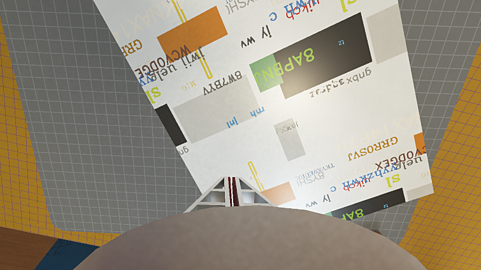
To bring the tool in line with the sheet of paper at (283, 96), nudge it right.
For the fingers to line up with the point at (336, 98), the hand should shift 9.5 cm to the right.
From the end effector fingertips to the point at (55, 121) it is 20.9 cm.
Along where the gripper points, the separation between its tips and the sheet of paper is 13.4 cm.
Measured along the approach axis, the fingertips are short of the point at (336, 98) by 13.4 cm.
